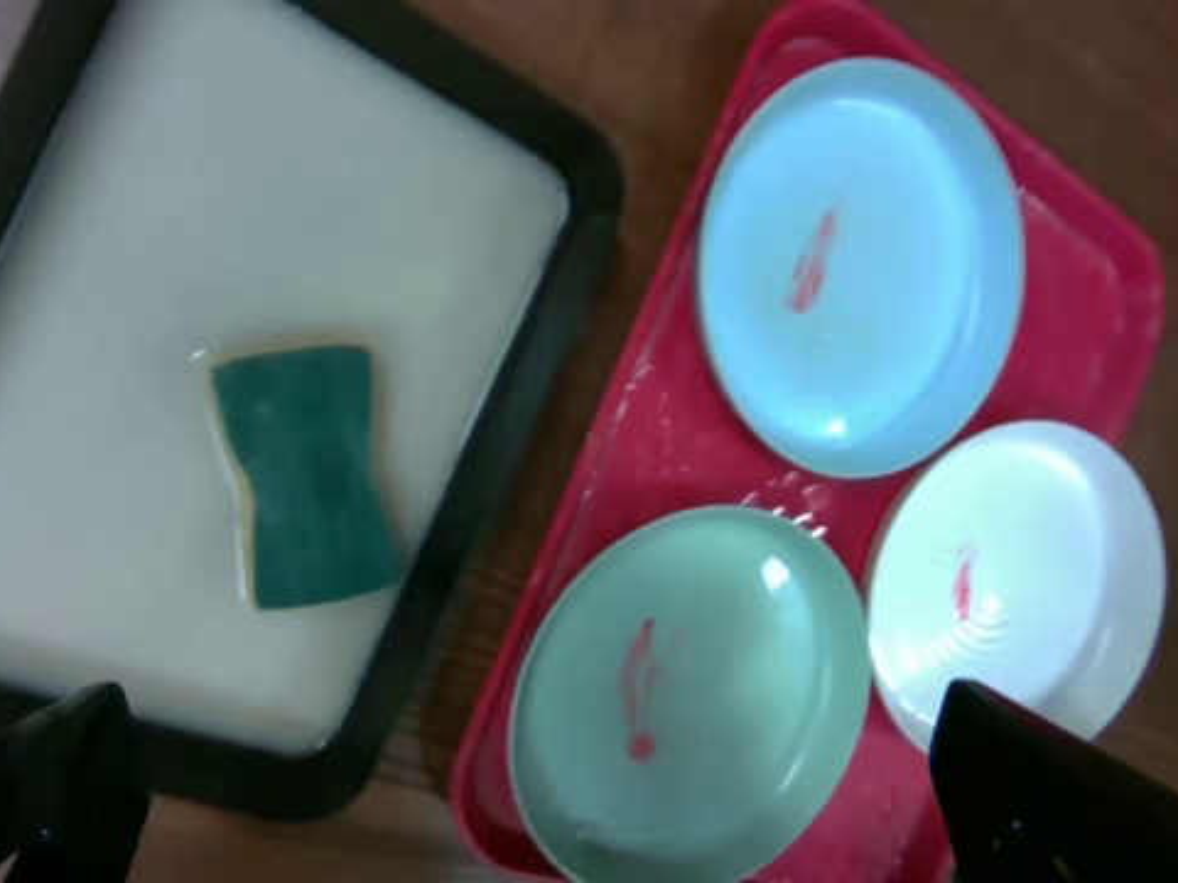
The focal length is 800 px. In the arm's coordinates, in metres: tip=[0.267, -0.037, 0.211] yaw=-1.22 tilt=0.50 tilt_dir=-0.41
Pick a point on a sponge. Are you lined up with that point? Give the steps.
Sponge: pixel (288, 393)
Going straight down, the gripper lands at: (335, 478)
Gap right in the image ≈ -0.016 m
Gap up in the image ≈ 0.030 m
Image right, in the arm's axes = (cos(yaw), sin(yaw)) = (cos(-1.22), sin(-1.22)) = (0.344, -0.939)
Image up, in the arm's axes = (-sin(yaw), cos(yaw)) = (0.939, 0.344)
Move = gap right · image right + gap up · image up = -0.016 · (0.344, -0.939) + 0.030 · (0.939, 0.344) = (0.023, 0.025) m
New position = tip + move = (0.267, -0.037) + (0.023, 0.025) = (0.290, -0.012) m
Length of the move = √(0.023² + 0.025²) = 0.034 m
Lined up (within 0.02 m)? 0.034 ≥ 0.02, so no
